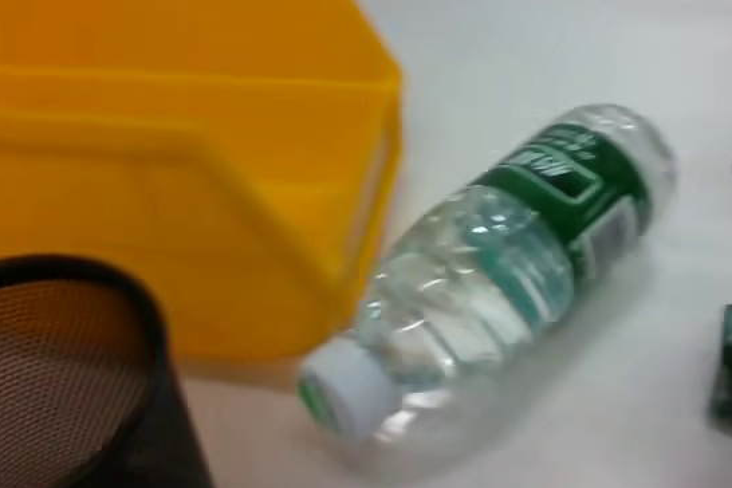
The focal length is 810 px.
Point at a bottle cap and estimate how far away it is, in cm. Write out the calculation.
Position in the image: (346, 389)
Endpoints: (317, 351), (376, 430)
Size in pixels = sqrt((376 - 317)^2 + (430 - 351)^2) = 99 px
Physical size ≈ 3.2 cm
Distance = focal length * physical size / size in pixels = 810 * 3.2 / 99 = 26.2 cm
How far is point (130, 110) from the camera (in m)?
0.39
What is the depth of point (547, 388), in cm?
29.8
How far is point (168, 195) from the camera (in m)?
0.26
